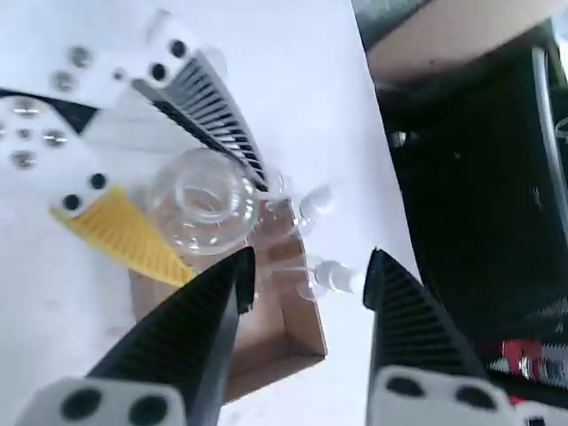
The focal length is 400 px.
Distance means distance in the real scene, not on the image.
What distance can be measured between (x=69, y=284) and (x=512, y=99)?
0.576 metres

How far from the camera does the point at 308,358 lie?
395 millimetres

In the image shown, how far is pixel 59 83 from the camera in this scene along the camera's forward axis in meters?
0.118

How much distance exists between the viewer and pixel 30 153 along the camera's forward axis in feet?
0.404

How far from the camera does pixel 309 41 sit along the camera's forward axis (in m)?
0.607

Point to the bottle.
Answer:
[202, 200]

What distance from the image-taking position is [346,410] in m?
0.437

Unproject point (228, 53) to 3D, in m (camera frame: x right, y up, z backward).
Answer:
(-0.062, 0.190, -0.498)

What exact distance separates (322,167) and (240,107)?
5.27 inches

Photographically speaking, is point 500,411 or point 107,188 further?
point 107,188

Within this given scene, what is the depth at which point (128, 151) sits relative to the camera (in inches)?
14.98

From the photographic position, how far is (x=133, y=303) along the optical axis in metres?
0.347

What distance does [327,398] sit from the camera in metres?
0.427

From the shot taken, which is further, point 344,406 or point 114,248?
point 344,406

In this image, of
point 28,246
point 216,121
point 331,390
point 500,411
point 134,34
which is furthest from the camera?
point 331,390

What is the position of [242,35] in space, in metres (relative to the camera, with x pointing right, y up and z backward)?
(-0.047, 0.224, -0.523)

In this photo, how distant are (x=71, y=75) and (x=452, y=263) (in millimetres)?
603

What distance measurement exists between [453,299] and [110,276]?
1.629 ft
